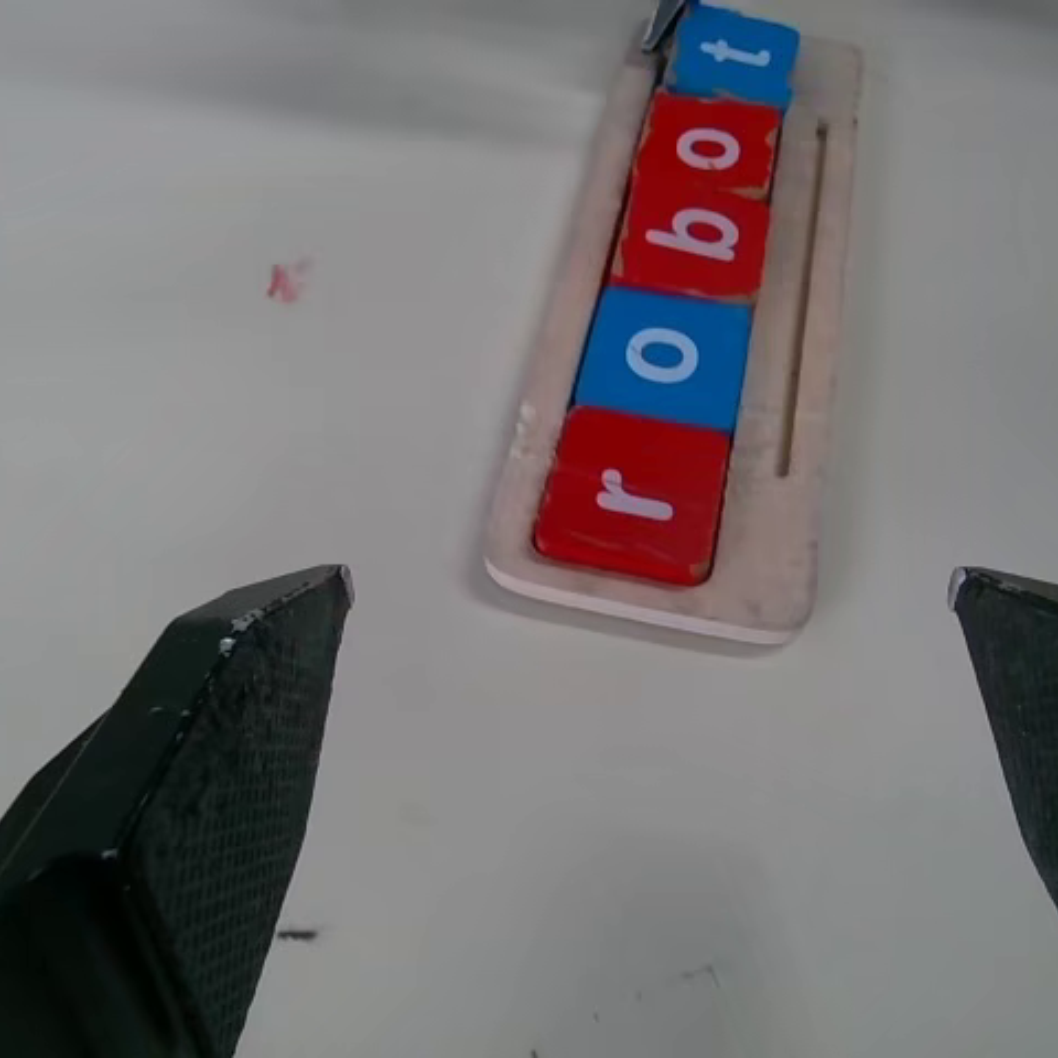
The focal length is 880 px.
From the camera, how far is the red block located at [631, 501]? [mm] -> 157
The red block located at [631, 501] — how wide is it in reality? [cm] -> 3.1
